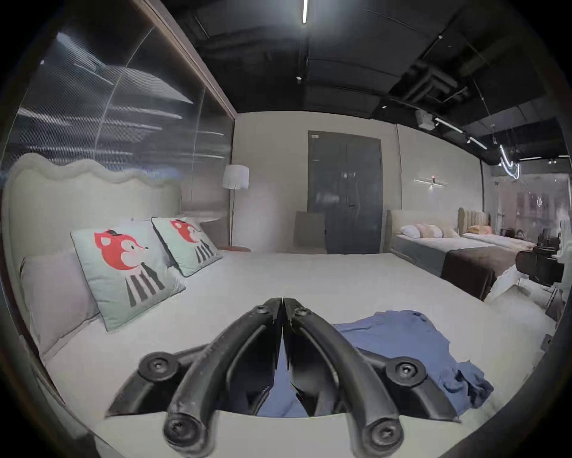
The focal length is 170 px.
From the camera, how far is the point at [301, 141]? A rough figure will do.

Its depth is about 9 ft.

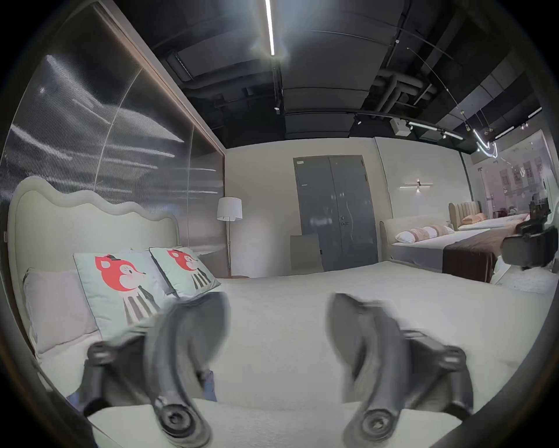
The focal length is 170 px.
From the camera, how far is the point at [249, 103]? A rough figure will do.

Its depth is about 10 ft.

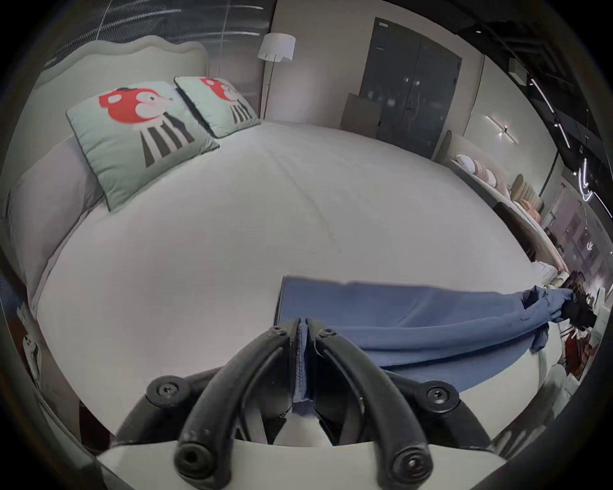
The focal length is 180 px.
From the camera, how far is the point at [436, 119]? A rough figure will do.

Its depth is about 6 ft.

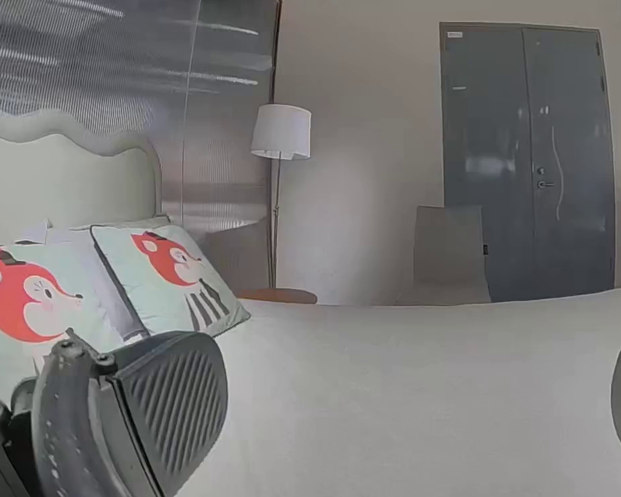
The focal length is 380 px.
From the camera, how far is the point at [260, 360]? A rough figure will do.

Its depth is about 3 ft.

